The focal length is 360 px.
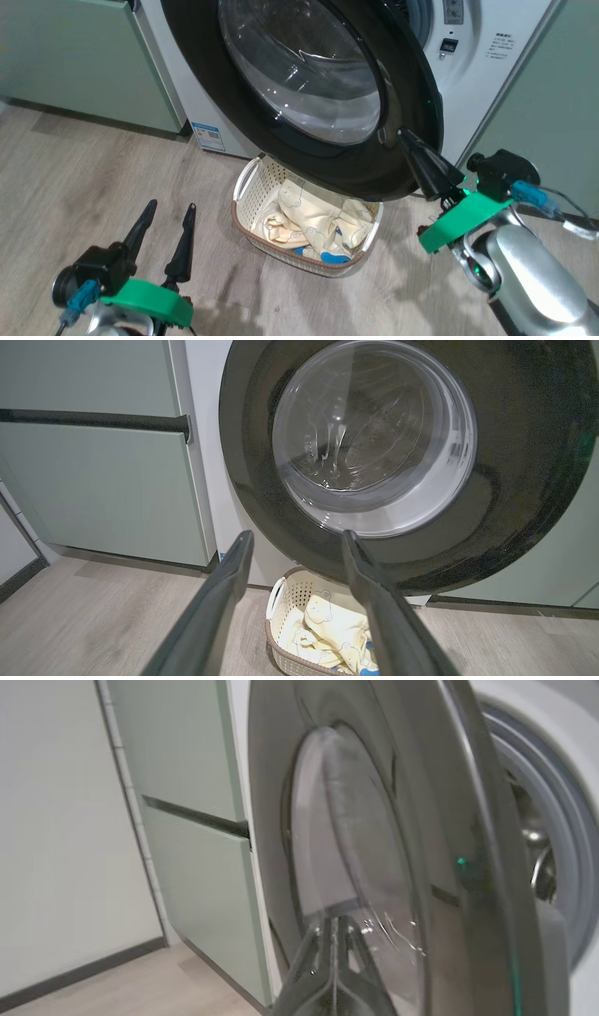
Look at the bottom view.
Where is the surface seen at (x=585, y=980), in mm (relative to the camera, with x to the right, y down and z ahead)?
(222, 103, 245)

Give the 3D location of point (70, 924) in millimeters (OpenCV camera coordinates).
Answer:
(-777, 264, 1260)

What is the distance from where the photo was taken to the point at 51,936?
1231mm

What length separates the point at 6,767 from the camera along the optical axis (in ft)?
3.665

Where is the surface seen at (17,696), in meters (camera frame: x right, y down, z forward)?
(-0.804, -0.433, 1.106)

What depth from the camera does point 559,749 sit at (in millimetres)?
230

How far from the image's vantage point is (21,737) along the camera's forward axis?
112.5 cm

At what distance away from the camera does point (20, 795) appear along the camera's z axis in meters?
1.143

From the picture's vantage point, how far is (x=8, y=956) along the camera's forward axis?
1.170 m

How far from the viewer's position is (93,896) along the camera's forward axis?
128.9 cm

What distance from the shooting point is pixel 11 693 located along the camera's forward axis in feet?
3.603

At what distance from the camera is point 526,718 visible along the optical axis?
24.1cm
